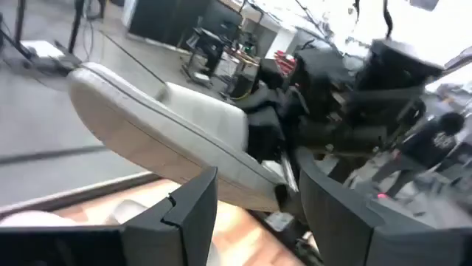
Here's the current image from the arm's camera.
Operator: How far across, left or right, is the grey slide from the jaws? Use cm. Roughly is fine.
Robot: left: 5 centimeters
Operator: Estimate how much forward motion is left before the fingertips come level with the grey slide. Use cm. Roughly is fine.
Robot: 5 centimeters
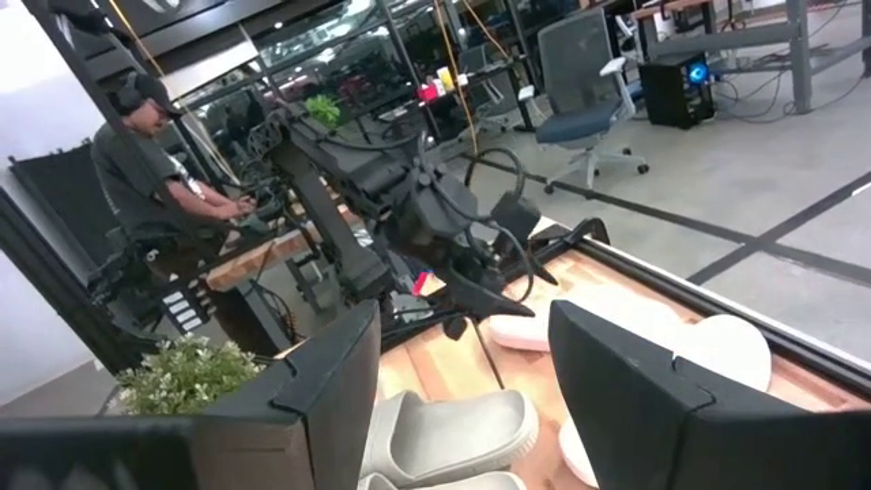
Operator: Estimate how much forward motion is left before the fingertips come level with the grey slide at (440, 441). Use cm. Roughly is fine.
Robot: 25 centimeters
